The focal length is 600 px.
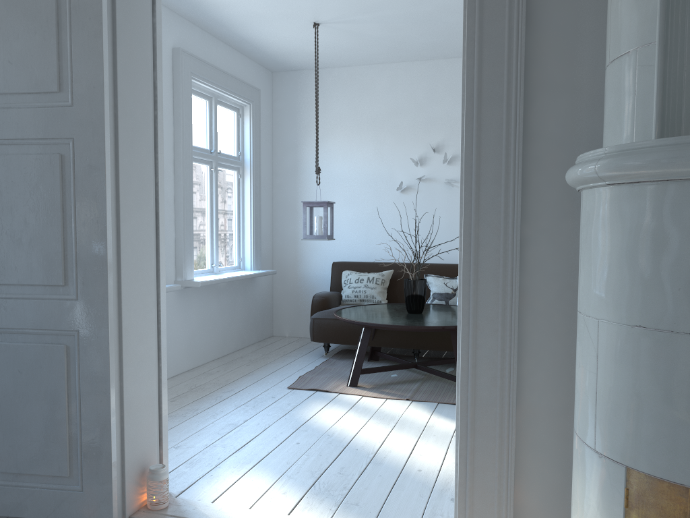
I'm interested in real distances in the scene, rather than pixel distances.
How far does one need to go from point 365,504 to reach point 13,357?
1.53m

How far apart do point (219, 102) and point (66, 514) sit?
3.93 metres

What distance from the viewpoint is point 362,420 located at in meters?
3.63

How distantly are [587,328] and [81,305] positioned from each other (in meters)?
1.77

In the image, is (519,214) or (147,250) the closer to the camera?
(519,214)

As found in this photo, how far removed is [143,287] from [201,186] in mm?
2885

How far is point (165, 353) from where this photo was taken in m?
2.59

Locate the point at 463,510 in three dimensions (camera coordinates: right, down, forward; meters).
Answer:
(0.38, 0.77, 1.93)

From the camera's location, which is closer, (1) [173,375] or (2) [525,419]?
(2) [525,419]

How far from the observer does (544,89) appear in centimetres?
182

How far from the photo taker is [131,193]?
7.70ft

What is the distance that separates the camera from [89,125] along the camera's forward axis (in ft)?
7.20

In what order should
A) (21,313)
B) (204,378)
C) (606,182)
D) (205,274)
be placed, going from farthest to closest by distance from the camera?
(205,274) → (204,378) → (21,313) → (606,182)

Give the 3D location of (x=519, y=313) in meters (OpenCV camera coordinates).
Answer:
(0.55, 0.14, 1.88)

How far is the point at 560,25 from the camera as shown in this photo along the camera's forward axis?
1.80m

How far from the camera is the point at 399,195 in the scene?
600 centimetres

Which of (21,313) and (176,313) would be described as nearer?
(21,313)

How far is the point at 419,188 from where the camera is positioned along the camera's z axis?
5935mm

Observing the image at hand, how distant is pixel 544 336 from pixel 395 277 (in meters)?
3.93

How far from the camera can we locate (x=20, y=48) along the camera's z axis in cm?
221

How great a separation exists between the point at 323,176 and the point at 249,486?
4040mm

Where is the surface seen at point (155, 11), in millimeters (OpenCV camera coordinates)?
(-783, -1069, 2477)

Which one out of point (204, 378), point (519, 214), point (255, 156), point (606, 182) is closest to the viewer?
point (606, 182)
